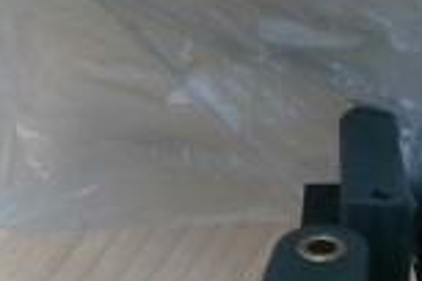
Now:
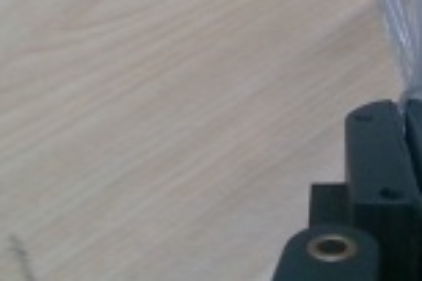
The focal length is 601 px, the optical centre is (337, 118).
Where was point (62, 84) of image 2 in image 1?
out of view
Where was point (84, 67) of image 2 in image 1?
out of view
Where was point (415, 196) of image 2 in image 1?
on the gripper
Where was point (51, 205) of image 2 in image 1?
out of view
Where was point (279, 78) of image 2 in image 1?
out of view
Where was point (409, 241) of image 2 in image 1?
on the gripper
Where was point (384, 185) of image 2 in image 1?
on the gripper
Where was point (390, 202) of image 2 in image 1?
on the gripper
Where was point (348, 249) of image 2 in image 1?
on the gripper
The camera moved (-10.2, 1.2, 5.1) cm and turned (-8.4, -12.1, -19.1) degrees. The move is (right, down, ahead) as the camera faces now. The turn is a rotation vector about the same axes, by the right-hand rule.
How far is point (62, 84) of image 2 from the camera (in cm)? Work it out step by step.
Match in image 1: out of view, so can't triangulate
Depth ≈ 17.7 cm
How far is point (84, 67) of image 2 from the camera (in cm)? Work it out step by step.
Match in image 1: out of view, so can't triangulate
Depth ≈ 17.8 cm
